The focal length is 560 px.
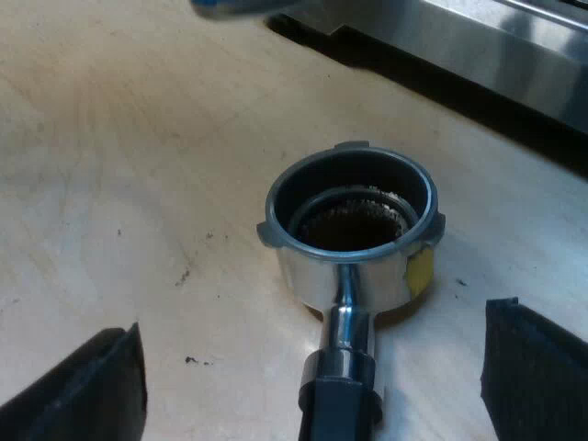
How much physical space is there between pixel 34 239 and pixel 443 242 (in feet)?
0.578

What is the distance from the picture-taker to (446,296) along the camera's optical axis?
212mm

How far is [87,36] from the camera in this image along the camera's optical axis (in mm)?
360

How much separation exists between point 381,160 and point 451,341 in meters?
0.071

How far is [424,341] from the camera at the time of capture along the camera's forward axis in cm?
20.1

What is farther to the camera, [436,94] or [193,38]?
[193,38]

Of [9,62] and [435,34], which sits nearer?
[435,34]

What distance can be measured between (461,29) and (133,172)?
164mm

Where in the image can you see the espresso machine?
[514,55]

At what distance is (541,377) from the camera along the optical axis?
0.087 metres

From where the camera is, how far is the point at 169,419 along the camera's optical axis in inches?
7.47

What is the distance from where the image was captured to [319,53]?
32.6cm

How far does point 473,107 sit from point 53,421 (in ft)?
0.835

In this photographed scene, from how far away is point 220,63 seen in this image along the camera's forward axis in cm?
32.8

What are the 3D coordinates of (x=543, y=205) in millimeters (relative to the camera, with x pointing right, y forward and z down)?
(101, 237, -11)

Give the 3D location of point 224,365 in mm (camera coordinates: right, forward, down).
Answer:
(-28, 201, 48)

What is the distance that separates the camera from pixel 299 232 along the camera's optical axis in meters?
0.208

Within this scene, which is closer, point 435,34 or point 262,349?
point 262,349
